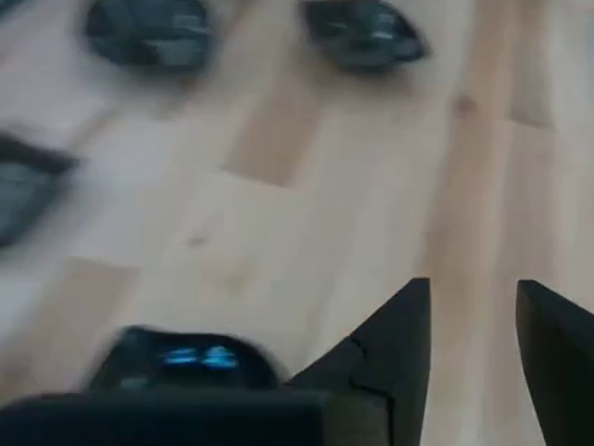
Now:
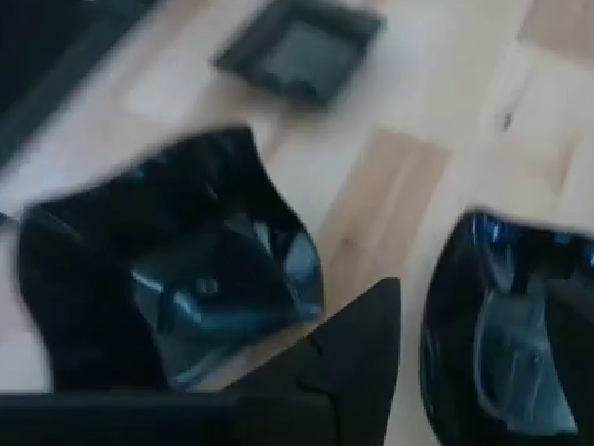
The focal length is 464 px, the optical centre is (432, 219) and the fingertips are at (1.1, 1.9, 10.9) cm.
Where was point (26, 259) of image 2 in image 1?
out of view
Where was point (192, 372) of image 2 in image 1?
out of view
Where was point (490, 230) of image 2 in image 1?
[146, 345]
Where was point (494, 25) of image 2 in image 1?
[199, 157]
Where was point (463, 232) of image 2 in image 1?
[118, 349]
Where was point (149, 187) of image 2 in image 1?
out of view
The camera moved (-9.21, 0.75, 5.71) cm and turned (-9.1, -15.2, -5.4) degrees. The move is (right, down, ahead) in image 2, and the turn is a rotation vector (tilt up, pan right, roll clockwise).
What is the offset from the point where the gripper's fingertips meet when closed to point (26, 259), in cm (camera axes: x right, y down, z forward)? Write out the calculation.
Same point in image 1: out of view, so can't triangulate
Depth ~ 15.4 cm
Right of the camera ~ -13.7 cm
Down from the camera ~ 1.3 cm
From the fingertips = (right, down, depth) - fingertips = (-13.7, 1.3, 15.4) - (1.1, 1.9, 10.9) = (-14.8, -0.6, 4.5) cm
If I closed now, would that point be between the fingertips? no
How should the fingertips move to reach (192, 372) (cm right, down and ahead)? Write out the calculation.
Same point in image 1: out of view, so can't triangulate
Depth ~ 14.7 cm
Right of the camera = (x - centre x) * depth / focal length = (192 - 432) * 14.7 / 464 = -7.6 cm
Down from the camera = (y - centre y) * depth / focal length = (372 - 219) * 14.7 / 464 = 4.8 cm
From the fingertips = (right, down, depth) - fingertips = (-7.6, 4.8, 14.7) - (1.1, 1.9, 10.9) = (-8.7, 2.9, 3.8) cm
If I closed now, would that point be between the fingertips? no
